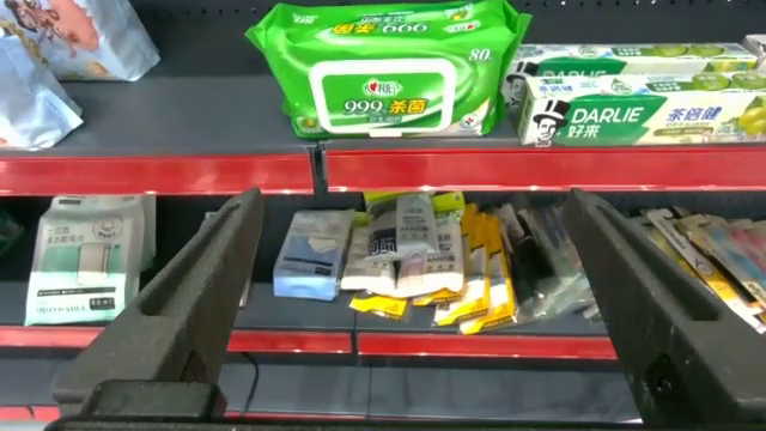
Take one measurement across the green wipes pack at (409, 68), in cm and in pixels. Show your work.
Real size ~ 18.7 cm
Endpoints: (272, 71), (506, 67)
Size in the image = sqrt((506 - 272)**2 + (71 - 67)**2) = 234 px
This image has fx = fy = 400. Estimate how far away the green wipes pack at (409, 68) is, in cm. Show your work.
Distance from the camera = focal length * real size / size in the image = 400 * 18.7 / 234 = 32.0 cm
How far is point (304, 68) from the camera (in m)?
0.319
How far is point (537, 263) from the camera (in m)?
0.710
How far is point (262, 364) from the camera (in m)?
1.025
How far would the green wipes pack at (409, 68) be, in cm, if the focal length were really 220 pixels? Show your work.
Distance from the camera = focal length * real size / size in the image = 220 * 18.7 / 234 = 17.6 cm
